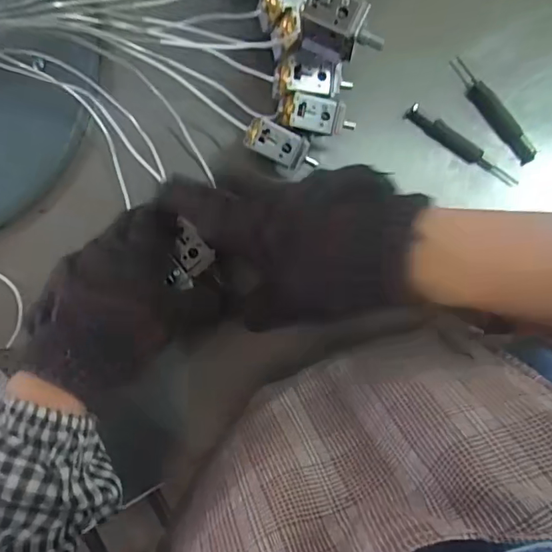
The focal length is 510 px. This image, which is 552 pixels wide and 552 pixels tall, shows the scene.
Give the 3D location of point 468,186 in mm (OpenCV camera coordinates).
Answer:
(152, -71, 403)

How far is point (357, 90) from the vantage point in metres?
0.412

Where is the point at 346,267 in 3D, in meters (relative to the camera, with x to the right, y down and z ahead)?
(0.036, -0.005, 0.262)

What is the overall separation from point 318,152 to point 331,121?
4.9 centimetres

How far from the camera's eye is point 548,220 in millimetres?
320

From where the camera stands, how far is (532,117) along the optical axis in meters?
0.404

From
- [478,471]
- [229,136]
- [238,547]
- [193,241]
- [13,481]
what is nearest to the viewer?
[478,471]

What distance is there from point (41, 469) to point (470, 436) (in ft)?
0.707

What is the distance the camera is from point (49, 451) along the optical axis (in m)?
0.274

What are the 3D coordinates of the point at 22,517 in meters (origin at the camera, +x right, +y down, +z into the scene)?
(-0.134, 0.127, 0.269)

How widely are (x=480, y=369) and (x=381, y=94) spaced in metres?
0.246

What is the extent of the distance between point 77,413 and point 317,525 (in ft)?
0.483

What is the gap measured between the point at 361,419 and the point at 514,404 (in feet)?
0.246

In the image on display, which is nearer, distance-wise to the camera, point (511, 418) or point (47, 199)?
point (511, 418)

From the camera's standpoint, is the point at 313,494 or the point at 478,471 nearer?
the point at 478,471

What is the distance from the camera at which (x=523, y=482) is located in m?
0.196

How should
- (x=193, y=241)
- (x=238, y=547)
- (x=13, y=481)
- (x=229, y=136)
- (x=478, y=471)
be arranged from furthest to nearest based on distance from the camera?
(x=229, y=136)
(x=193, y=241)
(x=13, y=481)
(x=238, y=547)
(x=478, y=471)

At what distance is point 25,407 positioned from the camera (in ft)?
0.914

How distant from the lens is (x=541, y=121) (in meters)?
0.404

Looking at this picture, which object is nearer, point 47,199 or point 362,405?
point 362,405

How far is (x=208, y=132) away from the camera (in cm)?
41.0

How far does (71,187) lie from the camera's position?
1.370 ft

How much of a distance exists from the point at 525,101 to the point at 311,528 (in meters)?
0.358
